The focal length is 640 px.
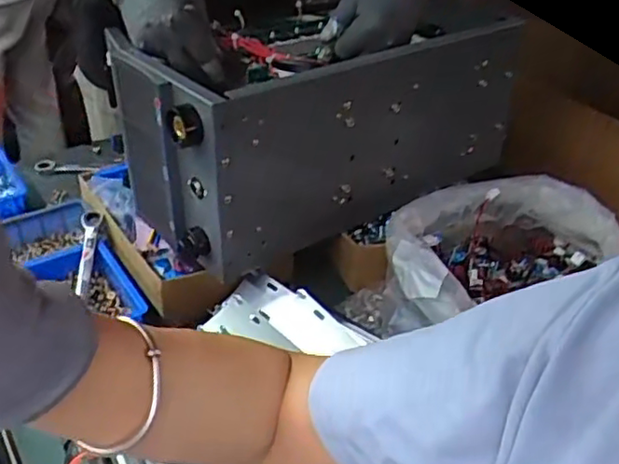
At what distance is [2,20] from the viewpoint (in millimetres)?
1557

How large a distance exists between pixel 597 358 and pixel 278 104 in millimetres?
400

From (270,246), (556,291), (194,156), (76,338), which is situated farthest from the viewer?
(270,246)

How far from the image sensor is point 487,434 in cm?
28.6

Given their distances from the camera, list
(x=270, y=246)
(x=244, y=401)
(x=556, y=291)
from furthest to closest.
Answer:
1. (x=270, y=246)
2. (x=244, y=401)
3. (x=556, y=291)

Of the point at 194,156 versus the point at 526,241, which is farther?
the point at 526,241

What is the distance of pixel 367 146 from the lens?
69.9 centimetres

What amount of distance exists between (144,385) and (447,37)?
0.561m

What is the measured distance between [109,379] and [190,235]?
0.368m

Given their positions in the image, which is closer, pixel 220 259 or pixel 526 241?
pixel 220 259

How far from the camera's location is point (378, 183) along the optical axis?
73.9 centimetres

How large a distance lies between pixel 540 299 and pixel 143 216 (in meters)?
0.554

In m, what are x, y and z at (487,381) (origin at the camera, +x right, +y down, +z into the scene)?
(0.077, 0.065, 0.278)

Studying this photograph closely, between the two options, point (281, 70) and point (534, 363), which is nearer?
point (534, 363)

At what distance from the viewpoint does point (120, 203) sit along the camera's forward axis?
764mm

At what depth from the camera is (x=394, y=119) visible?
2.310ft

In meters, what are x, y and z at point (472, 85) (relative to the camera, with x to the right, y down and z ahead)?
(0.193, -0.174, 0.757)

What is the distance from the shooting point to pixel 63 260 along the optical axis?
727 mm

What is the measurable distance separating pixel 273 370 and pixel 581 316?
184 mm

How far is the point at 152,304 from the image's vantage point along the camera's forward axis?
683 millimetres

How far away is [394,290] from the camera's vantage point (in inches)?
26.20

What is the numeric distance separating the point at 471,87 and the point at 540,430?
0.569 metres

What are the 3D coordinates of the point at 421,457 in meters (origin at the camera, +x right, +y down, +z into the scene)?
(0.053, 0.108, 0.304)
